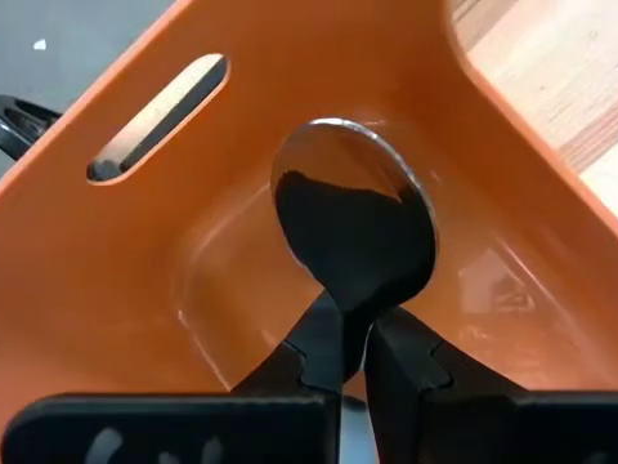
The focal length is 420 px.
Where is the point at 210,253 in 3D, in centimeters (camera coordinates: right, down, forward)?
(-3.7, 0.8, 15.6)

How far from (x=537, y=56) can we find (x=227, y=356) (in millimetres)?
154

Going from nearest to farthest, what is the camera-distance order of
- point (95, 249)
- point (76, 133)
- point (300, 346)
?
point (300, 346) → point (76, 133) → point (95, 249)

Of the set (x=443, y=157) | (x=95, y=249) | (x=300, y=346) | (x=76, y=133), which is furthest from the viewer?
(x=443, y=157)

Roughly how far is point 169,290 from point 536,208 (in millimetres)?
126

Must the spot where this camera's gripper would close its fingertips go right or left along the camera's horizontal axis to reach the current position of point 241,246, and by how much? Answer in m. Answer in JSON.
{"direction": "left", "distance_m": 0.037}

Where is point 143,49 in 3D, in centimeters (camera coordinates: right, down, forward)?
(-3.4, -3.8, 8.7)

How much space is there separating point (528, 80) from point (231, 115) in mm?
103

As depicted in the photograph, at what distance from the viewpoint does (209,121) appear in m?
0.12

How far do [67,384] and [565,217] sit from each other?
0.14 meters

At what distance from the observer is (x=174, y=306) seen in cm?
15.4

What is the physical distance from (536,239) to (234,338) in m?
0.11

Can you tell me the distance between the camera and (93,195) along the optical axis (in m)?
0.11

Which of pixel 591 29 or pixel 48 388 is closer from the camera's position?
pixel 48 388

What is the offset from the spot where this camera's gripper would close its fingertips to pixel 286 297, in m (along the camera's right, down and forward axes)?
(-0.020, 0.004, 0.045)

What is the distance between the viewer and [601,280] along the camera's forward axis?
124 mm

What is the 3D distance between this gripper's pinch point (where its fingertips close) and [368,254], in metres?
0.02

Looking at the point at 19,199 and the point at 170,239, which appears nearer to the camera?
the point at 19,199

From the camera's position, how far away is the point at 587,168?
0.455 ft

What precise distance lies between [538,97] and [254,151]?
100mm

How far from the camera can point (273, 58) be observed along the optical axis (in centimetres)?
11.2

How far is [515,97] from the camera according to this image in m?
0.14

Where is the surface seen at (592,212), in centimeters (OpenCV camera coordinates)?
(7.0, -0.5, 10.2)

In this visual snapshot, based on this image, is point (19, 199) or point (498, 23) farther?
point (498, 23)

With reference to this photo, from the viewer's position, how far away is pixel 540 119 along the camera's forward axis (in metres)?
0.14

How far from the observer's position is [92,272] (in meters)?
0.12

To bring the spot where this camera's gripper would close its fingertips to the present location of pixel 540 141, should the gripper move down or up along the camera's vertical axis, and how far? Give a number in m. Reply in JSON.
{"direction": "up", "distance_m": 0.042}
